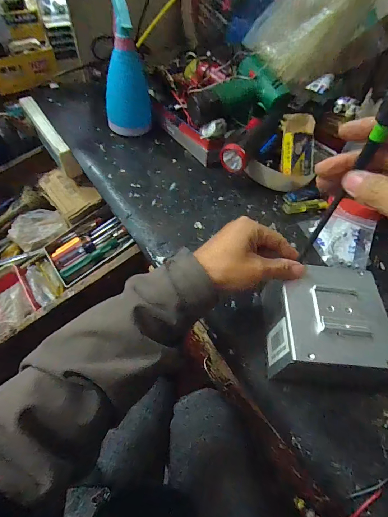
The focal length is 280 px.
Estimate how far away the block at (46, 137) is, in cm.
55.7
